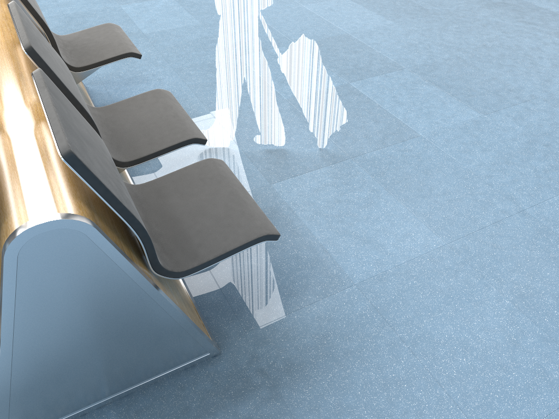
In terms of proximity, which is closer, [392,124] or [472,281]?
[472,281]

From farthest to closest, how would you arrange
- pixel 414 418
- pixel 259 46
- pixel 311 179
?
pixel 311 179
pixel 259 46
pixel 414 418

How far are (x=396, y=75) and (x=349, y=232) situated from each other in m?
1.67

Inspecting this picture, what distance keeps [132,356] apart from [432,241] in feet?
4.41

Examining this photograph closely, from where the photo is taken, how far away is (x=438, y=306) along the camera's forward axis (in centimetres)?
189

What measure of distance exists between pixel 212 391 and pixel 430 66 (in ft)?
9.27

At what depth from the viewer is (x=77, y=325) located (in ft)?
4.30

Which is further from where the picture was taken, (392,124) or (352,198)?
(392,124)

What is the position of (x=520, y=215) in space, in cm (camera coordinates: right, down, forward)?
(114, 3, 229)

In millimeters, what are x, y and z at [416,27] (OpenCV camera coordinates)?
(1151, -1537, 4074)

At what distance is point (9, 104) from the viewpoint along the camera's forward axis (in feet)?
4.77

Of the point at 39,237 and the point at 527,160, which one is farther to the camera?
the point at 527,160

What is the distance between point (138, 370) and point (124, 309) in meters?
0.31

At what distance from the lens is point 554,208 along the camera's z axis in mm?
2331

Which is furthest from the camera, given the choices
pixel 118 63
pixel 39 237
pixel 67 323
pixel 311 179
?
pixel 118 63

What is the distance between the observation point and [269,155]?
104 inches

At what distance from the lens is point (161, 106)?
2.21m

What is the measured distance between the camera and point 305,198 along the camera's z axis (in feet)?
7.77

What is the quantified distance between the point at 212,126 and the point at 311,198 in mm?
696

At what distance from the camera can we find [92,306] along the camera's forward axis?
129 centimetres

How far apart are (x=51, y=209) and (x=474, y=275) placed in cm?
163

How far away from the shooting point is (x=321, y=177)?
2.50 metres

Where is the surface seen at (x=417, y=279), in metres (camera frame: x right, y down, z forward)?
(0.57, 0.29, 1.99)
